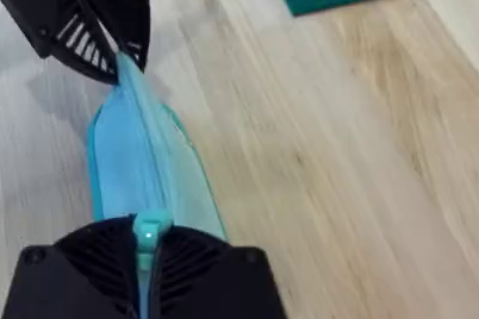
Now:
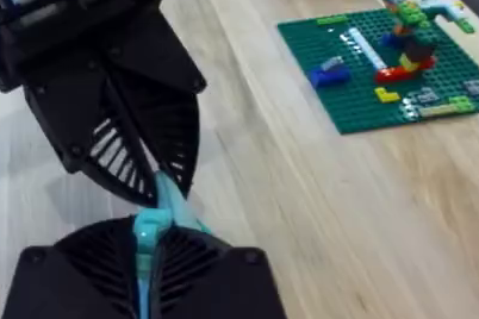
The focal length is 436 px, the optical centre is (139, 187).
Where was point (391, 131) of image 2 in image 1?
[340, 10]
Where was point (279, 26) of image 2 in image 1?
out of view
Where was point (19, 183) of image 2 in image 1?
[2, 81]
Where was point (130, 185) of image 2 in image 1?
[94, 63]
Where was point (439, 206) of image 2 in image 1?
[375, 75]
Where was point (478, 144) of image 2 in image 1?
[418, 17]
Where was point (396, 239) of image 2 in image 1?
[334, 106]
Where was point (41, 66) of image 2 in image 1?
out of view
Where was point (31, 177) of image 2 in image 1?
[12, 75]
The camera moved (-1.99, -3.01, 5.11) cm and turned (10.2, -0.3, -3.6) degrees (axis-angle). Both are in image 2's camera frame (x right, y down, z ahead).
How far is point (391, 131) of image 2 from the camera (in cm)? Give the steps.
In image 1: (340, 10)
Lens distortion: small
With the camera's turn undone = (340, 10) rotated by (-10.2, 0.3, 3.6) degrees = (340, 107)
Parallax in x = 340 - 391 = -51 px
Pixels from centre = 340 - 139 = 201 px
Depth = (focal length · move right - pixels from centre · move ahead) / parallax = (436 · (-1.99) - 201 · 5.11) / (-51) = (-867.64 - 1027.11) / (-51) = -1894.75 / (-51) = 37.2 cm
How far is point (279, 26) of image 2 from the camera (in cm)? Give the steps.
In image 1: out of view, so can't triangulate
Estimated depth ≈ 46.8 cm
